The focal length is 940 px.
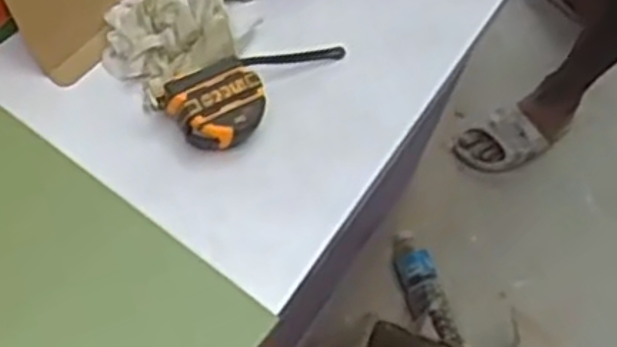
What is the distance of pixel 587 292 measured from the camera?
1713mm

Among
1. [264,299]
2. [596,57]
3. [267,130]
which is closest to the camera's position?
[264,299]

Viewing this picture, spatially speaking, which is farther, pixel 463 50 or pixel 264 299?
pixel 463 50

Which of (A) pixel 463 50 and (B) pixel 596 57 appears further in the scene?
(B) pixel 596 57

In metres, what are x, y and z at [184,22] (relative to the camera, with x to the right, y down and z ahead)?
(-0.090, -0.112, 0.683)

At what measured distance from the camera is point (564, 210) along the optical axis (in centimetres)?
179.1

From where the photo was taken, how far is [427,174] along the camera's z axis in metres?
1.791

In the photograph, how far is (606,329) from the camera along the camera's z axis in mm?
1682

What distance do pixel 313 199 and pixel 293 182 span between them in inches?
0.77

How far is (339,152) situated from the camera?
691 millimetres

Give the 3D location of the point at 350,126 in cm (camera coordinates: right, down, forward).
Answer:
(2.9, -3.5, 70.8)

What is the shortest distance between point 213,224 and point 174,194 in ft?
0.117

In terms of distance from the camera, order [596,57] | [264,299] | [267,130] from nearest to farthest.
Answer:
[264,299], [267,130], [596,57]

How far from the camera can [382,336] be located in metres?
1.442

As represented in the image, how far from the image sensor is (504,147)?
1802 millimetres

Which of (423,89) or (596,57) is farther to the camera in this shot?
(596,57)

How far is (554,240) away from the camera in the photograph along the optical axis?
1.752 meters

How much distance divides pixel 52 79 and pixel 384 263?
1068 millimetres

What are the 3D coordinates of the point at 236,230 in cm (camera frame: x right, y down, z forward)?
(-5.0, 3.9, 64.6)

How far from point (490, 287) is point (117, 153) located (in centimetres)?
117.4

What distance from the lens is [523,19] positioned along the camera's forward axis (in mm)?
1934

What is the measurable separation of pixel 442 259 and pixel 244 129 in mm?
1139

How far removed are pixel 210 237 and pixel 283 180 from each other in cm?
7.0
